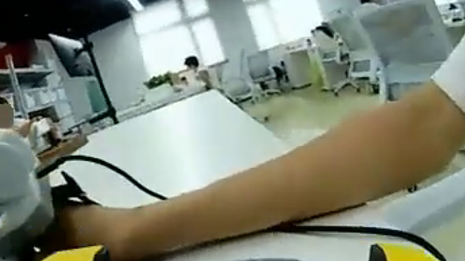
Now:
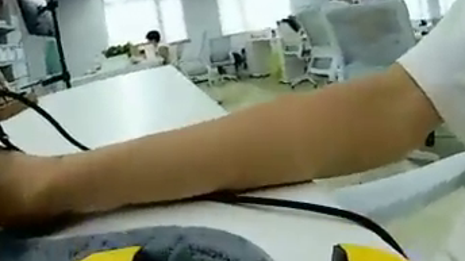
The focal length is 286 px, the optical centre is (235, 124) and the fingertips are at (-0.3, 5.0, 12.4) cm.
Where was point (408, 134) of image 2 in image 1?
[447, 147]
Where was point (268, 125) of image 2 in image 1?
[322, 158]
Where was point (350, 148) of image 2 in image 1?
[394, 169]
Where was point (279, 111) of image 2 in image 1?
[330, 144]
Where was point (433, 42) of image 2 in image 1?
[460, 55]
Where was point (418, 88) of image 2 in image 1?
[451, 102]
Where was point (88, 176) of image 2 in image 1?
[169, 222]
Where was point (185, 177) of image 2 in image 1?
[257, 214]
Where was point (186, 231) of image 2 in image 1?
out of view
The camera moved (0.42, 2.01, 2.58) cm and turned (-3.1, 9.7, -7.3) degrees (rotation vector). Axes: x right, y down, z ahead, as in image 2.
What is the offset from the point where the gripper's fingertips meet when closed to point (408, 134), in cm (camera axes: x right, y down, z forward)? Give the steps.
In image 1: (447, 147)
Lens distortion: too large to triangulate
Depth by eye ≈ 19.9 cm
Right of the camera ≈ 13.9 cm
Down from the camera ≈ 0.8 cm
From the fingertips = (right, down, depth) − fingertips = (13.9, 0.8, 19.9) − (-0.3, 5.0, 12.4) = (14.2, -4.2, 7.5) cm
Would the fingertips close on that exact spot? no
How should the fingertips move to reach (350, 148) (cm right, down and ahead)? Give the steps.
In image 1: (394, 169)
Lens distortion: too large to triangulate
Depth by eye ≈ 19.5 cm
Right of the camera ≈ 8.4 cm
Down from the camera ≈ 1.7 cm
From the fingertips = (right, down, depth) − fingertips = (8.4, 1.7, 19.5) − (-0.3, 5.0, 12.4) = (8.7, -3.3, 7.1) cm
Would the fingertips close on that exact spot? no
